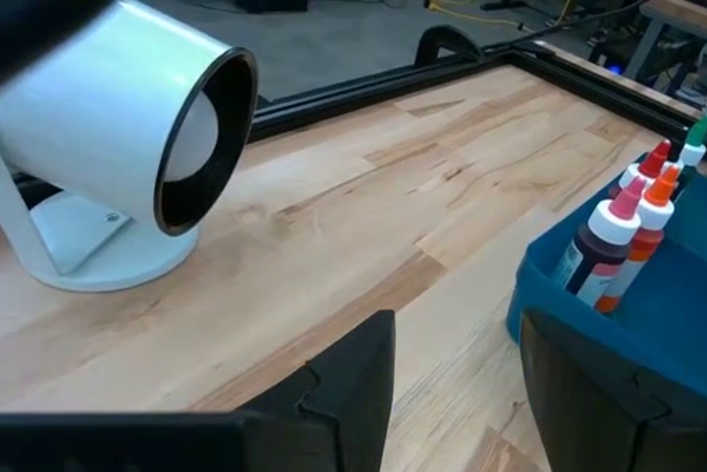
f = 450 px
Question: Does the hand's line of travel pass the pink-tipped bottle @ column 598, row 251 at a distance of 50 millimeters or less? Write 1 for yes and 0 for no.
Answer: 0

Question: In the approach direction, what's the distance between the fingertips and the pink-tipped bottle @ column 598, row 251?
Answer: approximately 159 millimeters

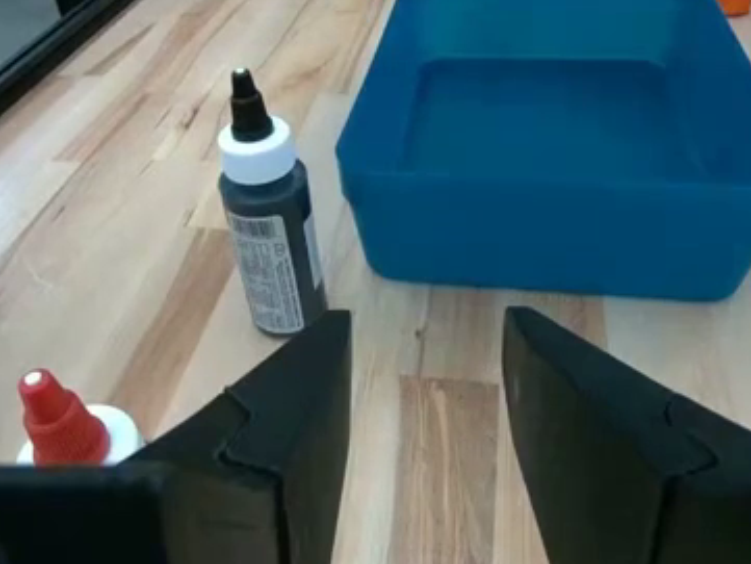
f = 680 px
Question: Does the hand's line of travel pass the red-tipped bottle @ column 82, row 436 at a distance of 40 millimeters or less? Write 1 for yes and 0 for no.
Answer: 0

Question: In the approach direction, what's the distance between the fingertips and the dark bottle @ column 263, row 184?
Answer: approximately 145 millimeters

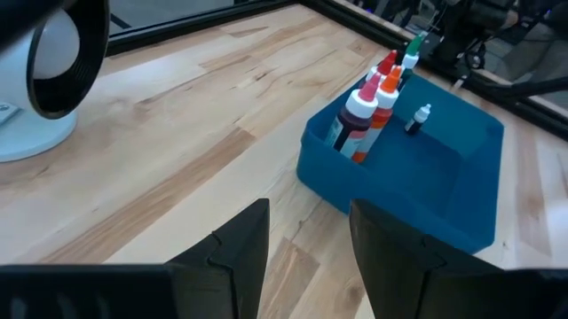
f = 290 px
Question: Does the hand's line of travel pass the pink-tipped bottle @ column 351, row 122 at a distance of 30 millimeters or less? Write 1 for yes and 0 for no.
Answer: 0

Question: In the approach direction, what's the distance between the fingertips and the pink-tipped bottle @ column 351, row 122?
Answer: approximately 171 millimeters

